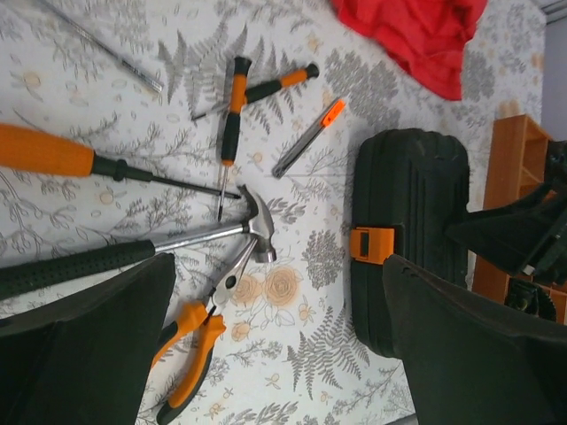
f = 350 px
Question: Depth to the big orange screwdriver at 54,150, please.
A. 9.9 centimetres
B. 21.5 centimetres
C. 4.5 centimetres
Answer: B. 21.5 centimetres

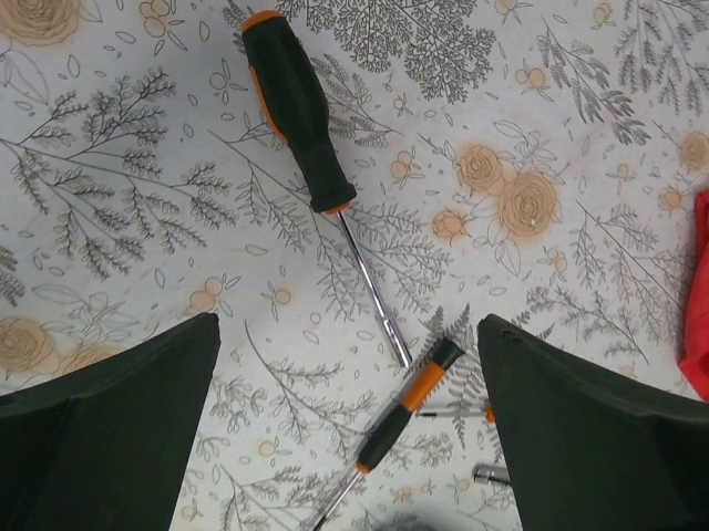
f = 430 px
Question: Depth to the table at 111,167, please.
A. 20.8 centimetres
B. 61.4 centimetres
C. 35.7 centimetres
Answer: A. 20.8 centimetres

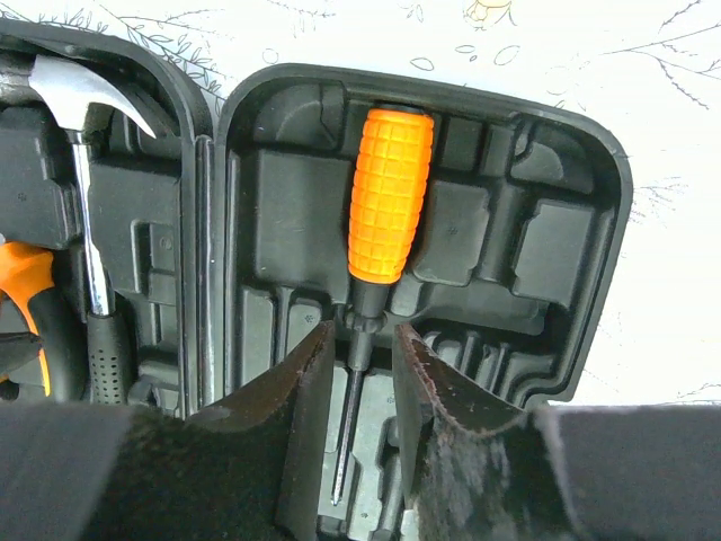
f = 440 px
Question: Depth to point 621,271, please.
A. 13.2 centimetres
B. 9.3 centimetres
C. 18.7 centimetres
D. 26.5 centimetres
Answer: C. 18.7 centimetres

